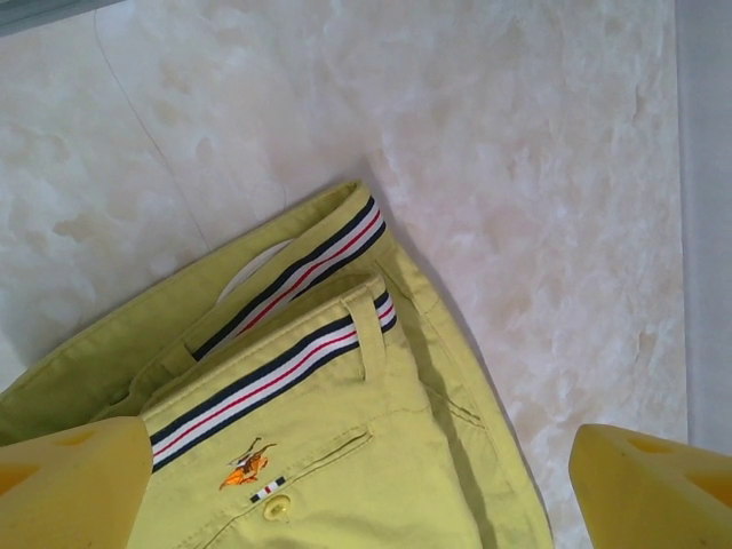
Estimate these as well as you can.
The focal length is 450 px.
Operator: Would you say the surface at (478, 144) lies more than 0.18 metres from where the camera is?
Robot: Yes
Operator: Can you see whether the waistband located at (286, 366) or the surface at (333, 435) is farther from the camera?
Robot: surface at (333, 435)
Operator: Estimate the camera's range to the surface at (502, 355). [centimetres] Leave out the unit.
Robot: 33.1
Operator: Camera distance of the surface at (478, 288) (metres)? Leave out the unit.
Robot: 0.303
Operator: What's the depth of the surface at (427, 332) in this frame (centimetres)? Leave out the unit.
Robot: 27.8
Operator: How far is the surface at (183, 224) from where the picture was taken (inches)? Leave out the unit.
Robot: 8.4
